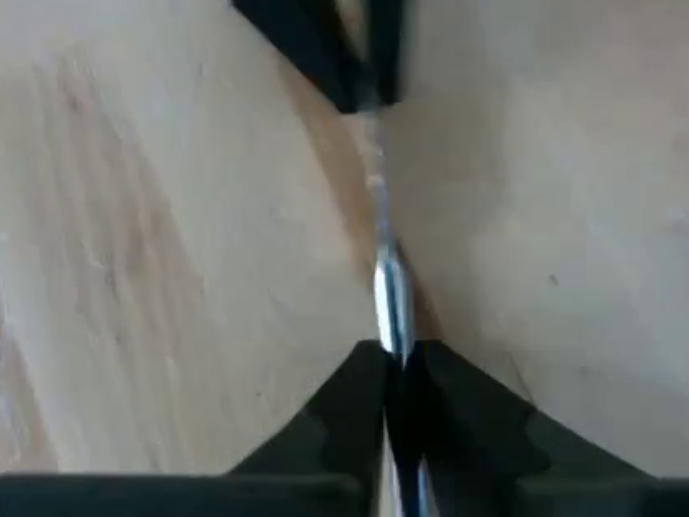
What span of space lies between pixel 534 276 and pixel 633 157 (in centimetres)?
3.1

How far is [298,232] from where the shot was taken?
0.107m

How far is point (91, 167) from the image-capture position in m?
0.113

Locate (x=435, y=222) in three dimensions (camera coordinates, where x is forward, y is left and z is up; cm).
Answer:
(10.5, -1.8, 0.7)

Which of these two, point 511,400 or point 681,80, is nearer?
point 511,400

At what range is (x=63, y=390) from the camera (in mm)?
107

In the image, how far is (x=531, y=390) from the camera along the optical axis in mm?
100

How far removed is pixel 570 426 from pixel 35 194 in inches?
4.62

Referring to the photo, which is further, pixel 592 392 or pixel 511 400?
pixel 592 392

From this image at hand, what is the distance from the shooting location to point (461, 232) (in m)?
0.105

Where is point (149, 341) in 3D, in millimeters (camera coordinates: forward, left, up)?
(107, 39, -17)

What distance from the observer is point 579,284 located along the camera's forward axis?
0.332ft

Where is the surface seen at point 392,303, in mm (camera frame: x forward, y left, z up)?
(103, -9, -9)

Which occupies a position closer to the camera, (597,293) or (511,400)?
(511,400)

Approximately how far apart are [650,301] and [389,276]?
5.0 centimetres

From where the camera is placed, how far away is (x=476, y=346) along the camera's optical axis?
0.101 meters

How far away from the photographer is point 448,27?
0.110 m

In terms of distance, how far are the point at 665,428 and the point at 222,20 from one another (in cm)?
12.0

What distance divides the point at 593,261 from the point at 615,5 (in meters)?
0.053

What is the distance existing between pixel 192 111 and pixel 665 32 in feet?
0.319

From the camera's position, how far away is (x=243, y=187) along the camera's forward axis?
110 mm
